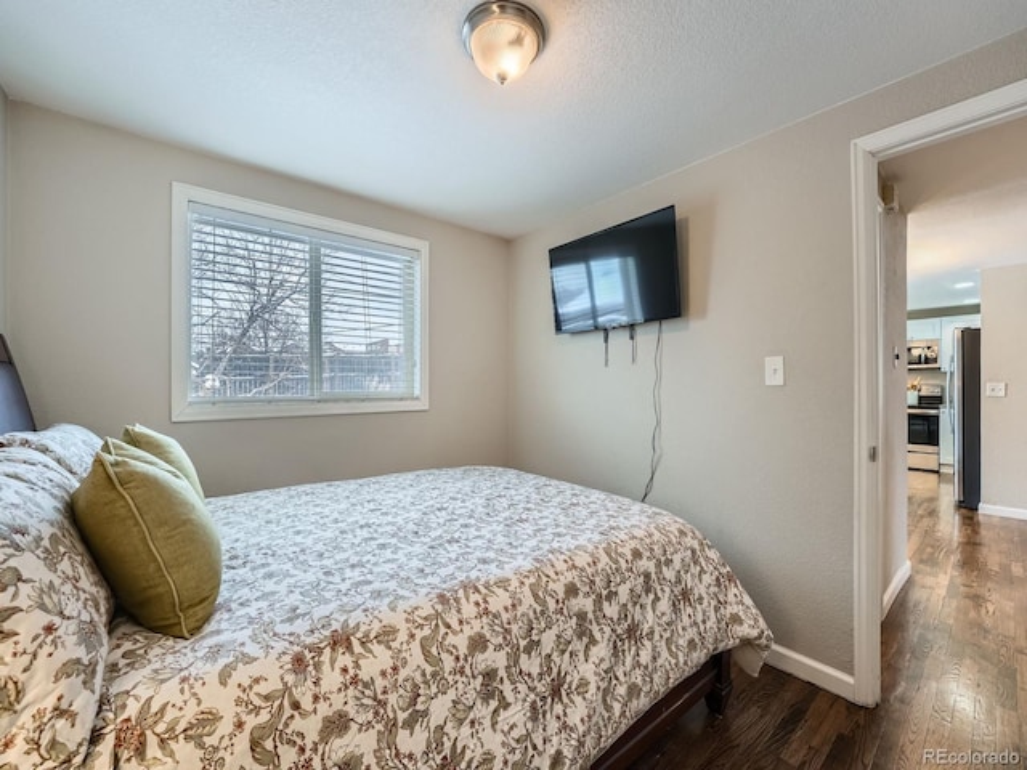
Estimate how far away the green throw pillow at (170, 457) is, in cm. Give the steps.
Opposite edges: (121, 432), (204, 492)
Physical size: about 32.5 cm
Size in the image = sqrt((204 - 121)^2 + (492 - 432)^2) = 102 px
Focal length: about 440 px
Distance = focal length * physical size / size in the image = 440 * 32.5 / 102 = 140.2 cm
